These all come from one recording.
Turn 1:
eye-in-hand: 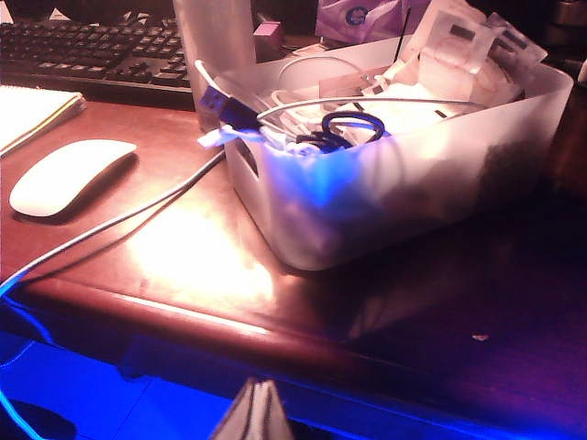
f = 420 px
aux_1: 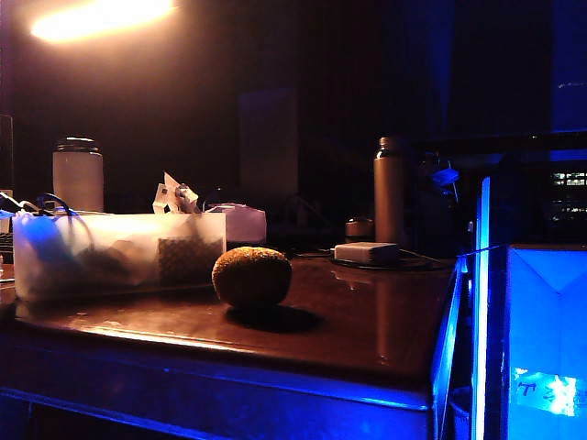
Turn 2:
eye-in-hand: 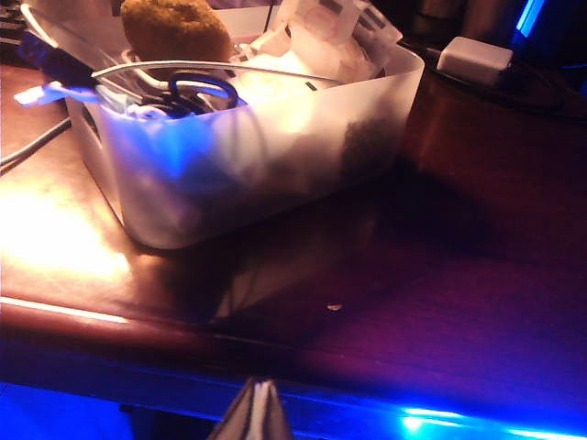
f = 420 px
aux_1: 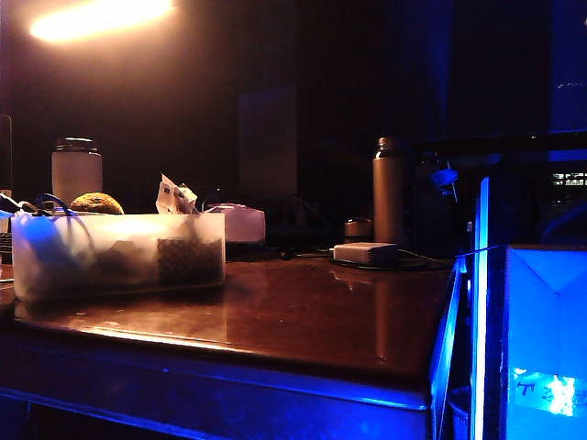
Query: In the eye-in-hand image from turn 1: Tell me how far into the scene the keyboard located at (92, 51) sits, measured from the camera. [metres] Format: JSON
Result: {"result_m": 0.547}
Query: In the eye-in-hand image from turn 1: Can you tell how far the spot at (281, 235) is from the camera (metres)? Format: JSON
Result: {"result_m": 0.256}
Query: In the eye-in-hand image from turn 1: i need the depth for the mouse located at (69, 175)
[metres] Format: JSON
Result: {"result_m": 0.343}
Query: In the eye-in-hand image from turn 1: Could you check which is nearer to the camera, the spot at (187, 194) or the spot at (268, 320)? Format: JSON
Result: {"result": "spot at (268, 320)"}
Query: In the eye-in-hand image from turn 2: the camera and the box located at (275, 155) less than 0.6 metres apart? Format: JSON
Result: {"result": true}
